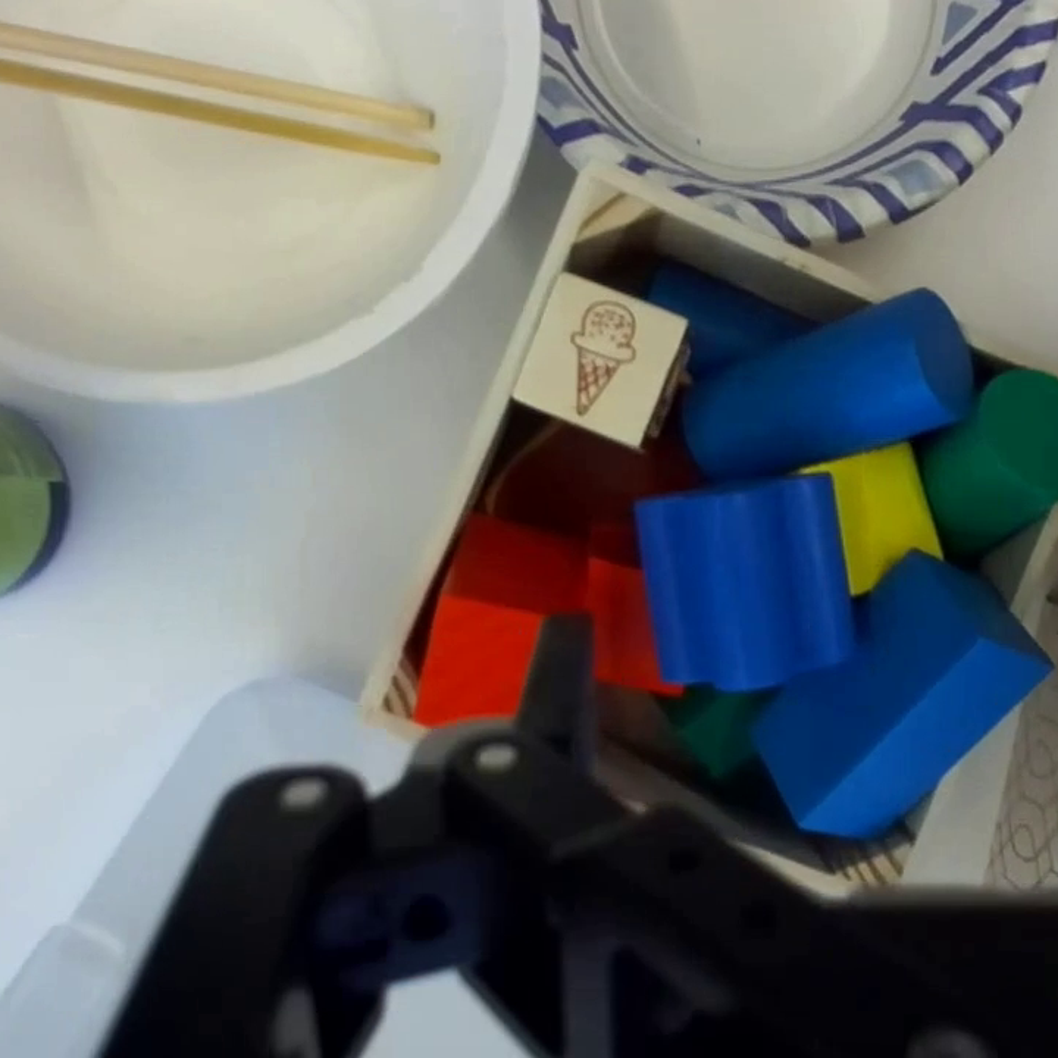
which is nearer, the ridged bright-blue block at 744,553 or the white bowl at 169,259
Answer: the ridged bright-blue block
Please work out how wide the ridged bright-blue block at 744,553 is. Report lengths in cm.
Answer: 4.4 cm
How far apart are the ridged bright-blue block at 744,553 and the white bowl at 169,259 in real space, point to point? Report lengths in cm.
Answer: 16.4 cm
